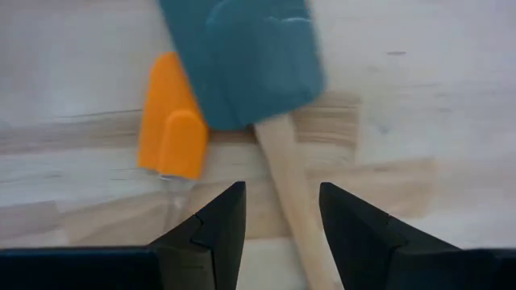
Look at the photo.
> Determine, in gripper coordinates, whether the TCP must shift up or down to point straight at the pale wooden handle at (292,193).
Down
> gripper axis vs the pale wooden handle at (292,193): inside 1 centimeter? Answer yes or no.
No
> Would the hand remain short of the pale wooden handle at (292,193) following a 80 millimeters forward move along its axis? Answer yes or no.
No
